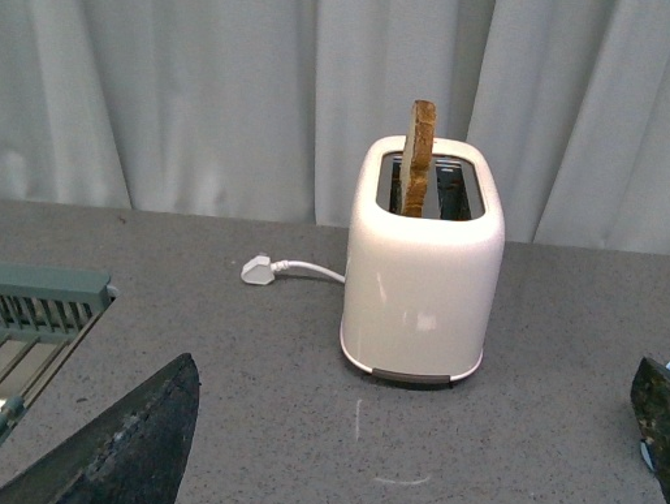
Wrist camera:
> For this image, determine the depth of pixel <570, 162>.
Maybe 628 mm.
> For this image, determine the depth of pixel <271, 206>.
Maybe 747 mm.
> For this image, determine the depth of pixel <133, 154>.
Maybe 740 mm.
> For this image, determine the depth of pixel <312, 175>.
Maybe 718 mm.
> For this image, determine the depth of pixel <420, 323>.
Maybe 426 mm.
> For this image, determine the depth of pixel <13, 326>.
Maybe 625 mm.
